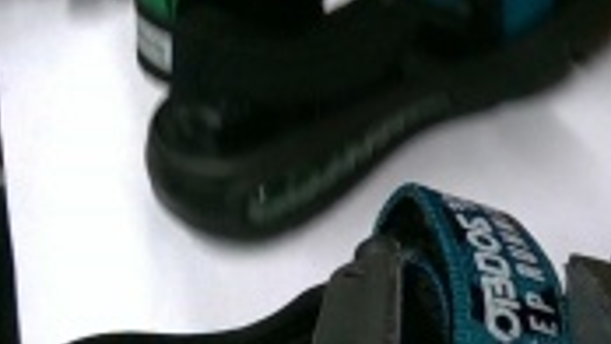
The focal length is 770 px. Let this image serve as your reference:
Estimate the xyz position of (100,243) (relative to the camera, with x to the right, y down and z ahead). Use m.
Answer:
(-0.073, 0.027, 0.288)

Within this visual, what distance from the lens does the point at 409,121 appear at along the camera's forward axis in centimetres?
26.3

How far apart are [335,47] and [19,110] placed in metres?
0.196

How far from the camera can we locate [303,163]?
0.820 ft

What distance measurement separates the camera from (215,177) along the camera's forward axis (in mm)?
250

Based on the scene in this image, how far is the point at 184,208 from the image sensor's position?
0.259m

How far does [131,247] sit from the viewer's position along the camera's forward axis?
0.282 metres

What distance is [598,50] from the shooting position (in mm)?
283

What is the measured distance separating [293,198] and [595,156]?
10.1 centimetres

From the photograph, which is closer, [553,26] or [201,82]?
[201,82]

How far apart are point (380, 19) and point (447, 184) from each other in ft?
0.199

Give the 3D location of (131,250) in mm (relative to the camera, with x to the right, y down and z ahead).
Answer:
(-61, 29, 281)

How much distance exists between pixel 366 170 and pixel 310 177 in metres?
0.029

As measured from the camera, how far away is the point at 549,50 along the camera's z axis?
10.34 inches

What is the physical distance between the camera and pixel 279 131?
0.251 m

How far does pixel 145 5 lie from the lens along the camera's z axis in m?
0.224

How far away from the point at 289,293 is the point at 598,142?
0.115 meters

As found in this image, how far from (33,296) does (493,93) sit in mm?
175

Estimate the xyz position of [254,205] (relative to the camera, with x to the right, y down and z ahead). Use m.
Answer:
(-0.016, 0.011, 0.250)
